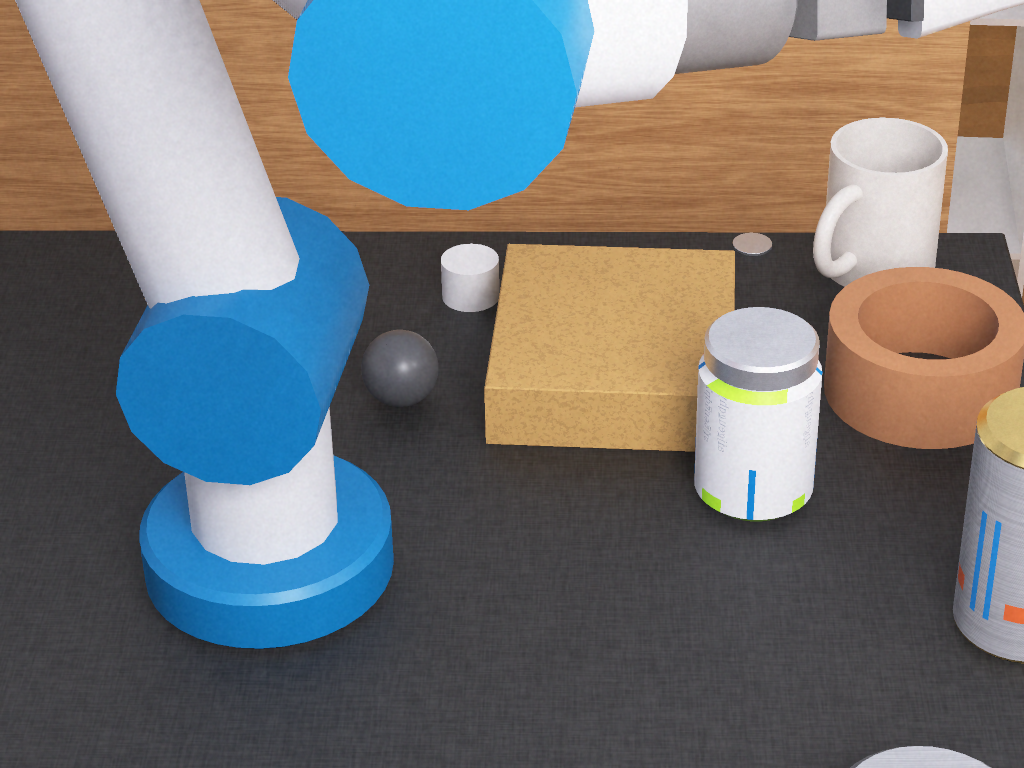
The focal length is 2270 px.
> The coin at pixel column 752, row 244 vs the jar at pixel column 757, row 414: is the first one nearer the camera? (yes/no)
no
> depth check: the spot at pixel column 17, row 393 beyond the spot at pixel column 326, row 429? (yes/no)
yes
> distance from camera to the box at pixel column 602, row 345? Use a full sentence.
Seen from the camera, the box at pixel column 602, row 345 lies at a depth of 4.1 ft.
